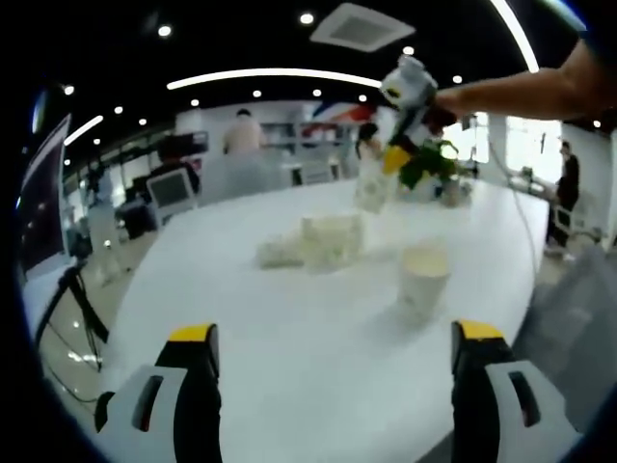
Between the surface at [292, 140] and the surface at [412, 284], the nearer to the camera turns out to be the surface at [412, 284].
The surface at [242, 369] appears at a camera distance of 0.19 metres.
Of the surface at [388, 104] and the surface at [288, 115], the one nearer the lens is the surface at [288, 115].
For the surface at [408, 212] versus the surface at [180, 193], closer to the camera is the surface at [408, 212].
